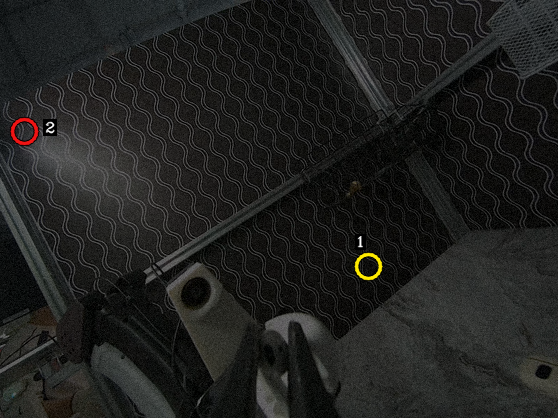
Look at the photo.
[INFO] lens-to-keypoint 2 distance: 58.4 cm.
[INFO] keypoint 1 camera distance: 71.4 cm.
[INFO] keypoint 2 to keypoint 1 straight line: 100.5 cm.
